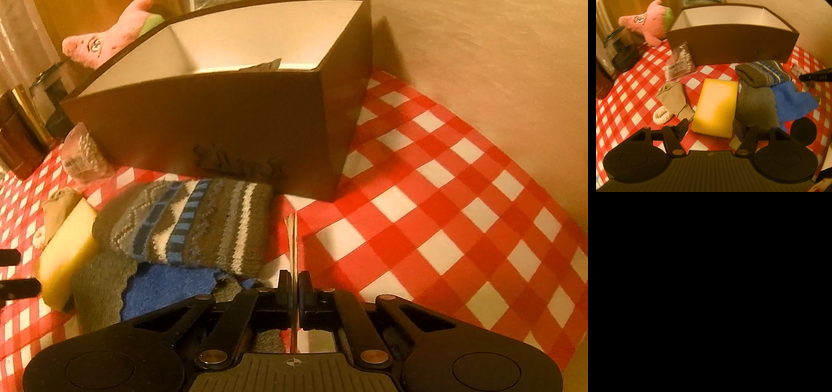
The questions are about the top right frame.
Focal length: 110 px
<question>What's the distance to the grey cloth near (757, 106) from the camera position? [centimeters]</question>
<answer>about 19.4 cm</answer>
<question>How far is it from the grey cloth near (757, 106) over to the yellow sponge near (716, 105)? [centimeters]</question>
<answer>about 7.8 cm</answer>
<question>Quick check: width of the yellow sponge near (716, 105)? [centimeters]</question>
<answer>about 6.8 cm</answer>
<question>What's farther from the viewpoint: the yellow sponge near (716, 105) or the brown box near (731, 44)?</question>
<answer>the brown box</answer>
